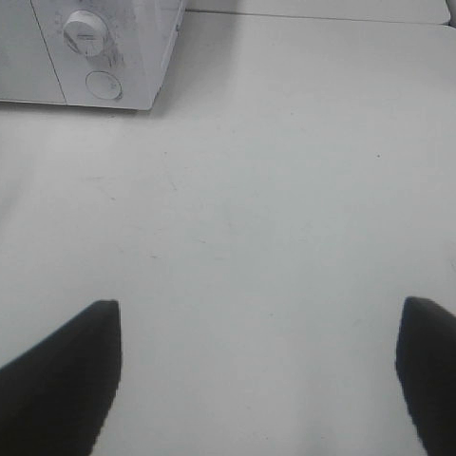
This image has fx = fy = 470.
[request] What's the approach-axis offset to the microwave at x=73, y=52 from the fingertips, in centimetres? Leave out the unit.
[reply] 39.5
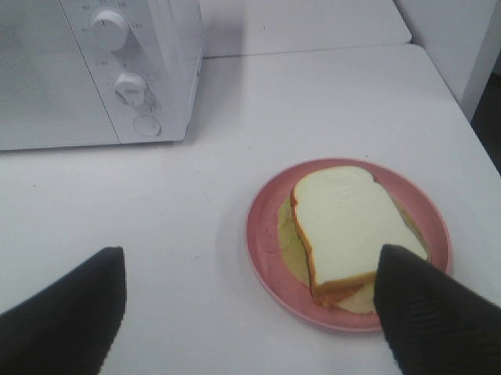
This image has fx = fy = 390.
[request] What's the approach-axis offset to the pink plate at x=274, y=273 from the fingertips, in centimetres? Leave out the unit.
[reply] 24.0
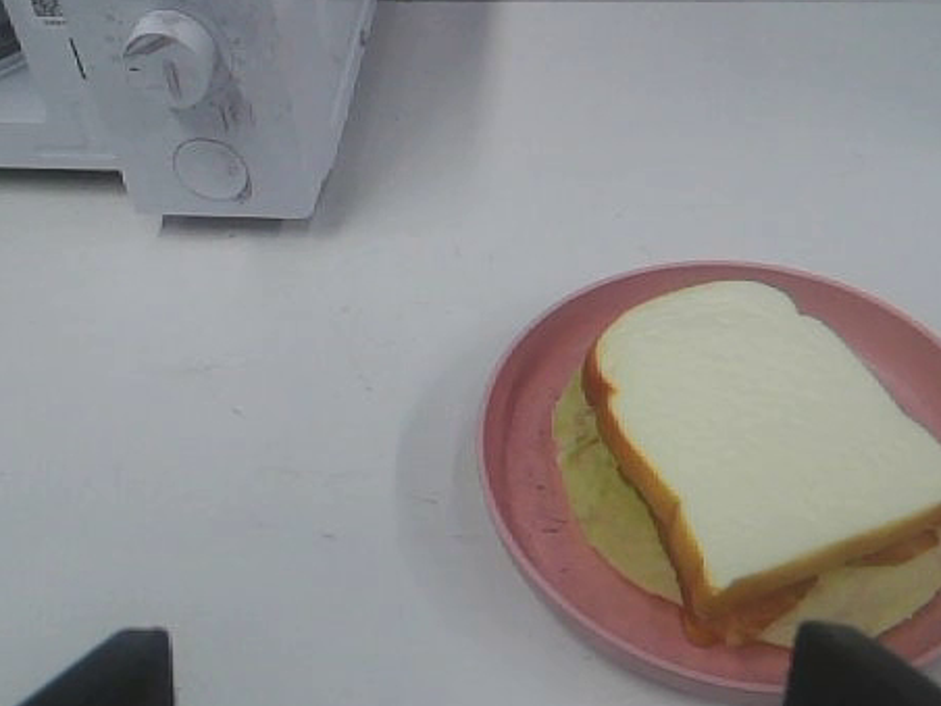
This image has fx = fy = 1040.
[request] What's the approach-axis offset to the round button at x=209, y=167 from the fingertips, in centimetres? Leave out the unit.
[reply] 41.7
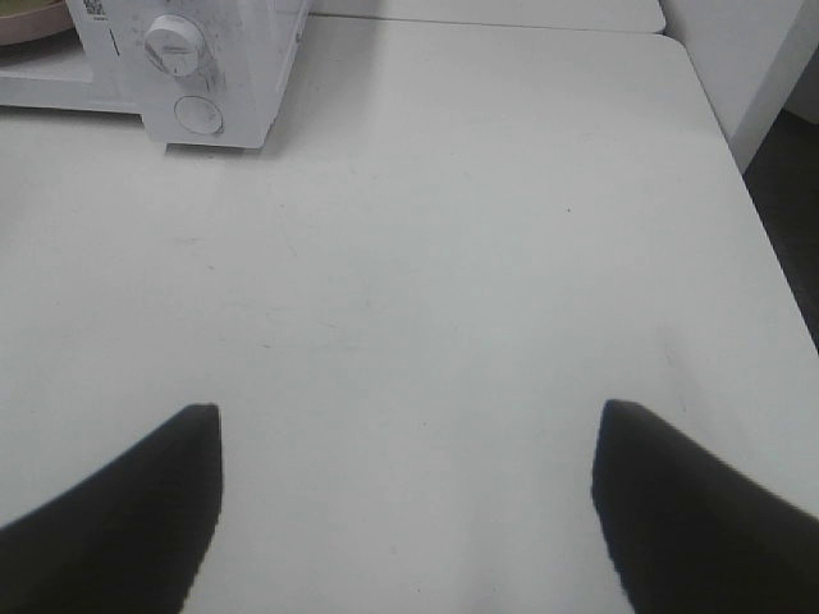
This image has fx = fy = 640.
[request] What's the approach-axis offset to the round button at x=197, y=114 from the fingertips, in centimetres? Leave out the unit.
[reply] 41.1
